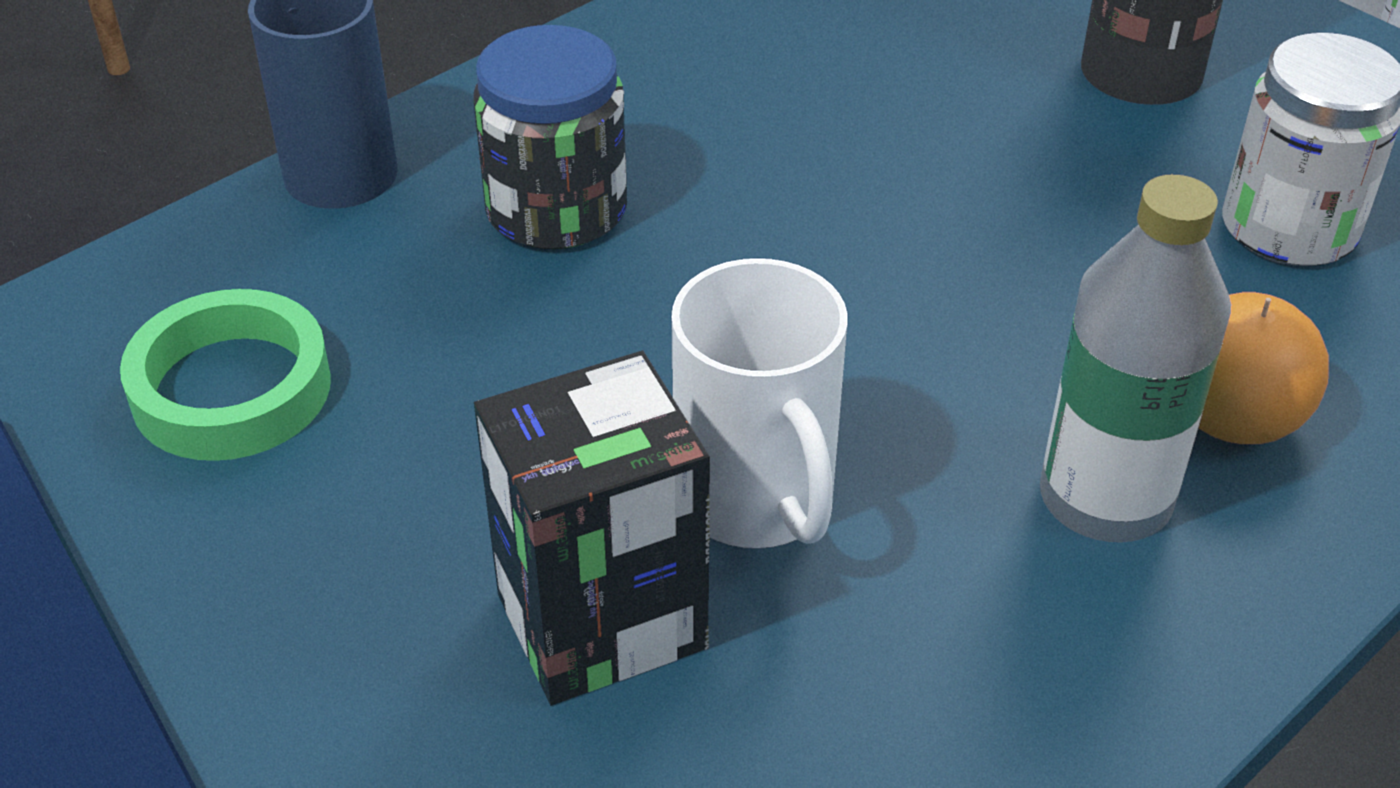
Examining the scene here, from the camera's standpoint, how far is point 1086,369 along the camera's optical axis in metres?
0.755

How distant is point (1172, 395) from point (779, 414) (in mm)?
169

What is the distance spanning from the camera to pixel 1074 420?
778mm

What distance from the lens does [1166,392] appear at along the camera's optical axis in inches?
29.25

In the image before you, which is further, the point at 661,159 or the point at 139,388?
the point at 661,159

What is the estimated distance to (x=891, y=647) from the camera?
0.768 m

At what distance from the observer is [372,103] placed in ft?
3.141

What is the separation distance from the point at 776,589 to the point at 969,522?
10.1 centimetres

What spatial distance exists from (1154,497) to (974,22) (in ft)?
1.449

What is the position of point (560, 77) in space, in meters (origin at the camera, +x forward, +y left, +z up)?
(0.906, 0.073, 0.165)

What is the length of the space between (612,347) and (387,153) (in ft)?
0.631

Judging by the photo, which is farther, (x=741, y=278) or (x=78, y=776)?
(x=741, y=278)

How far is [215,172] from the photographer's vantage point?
2073mm

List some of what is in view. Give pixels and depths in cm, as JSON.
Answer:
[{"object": "box", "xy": [597, 523], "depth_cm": 67.8}, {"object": "mug", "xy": [762, 405], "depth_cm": 74.3}]

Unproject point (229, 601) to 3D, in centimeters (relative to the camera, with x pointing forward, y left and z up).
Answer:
(78.6, 21.3, -9.4)

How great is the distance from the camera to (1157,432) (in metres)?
0.760

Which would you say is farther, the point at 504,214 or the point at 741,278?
the point at 504,214

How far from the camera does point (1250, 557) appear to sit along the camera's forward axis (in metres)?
0.805
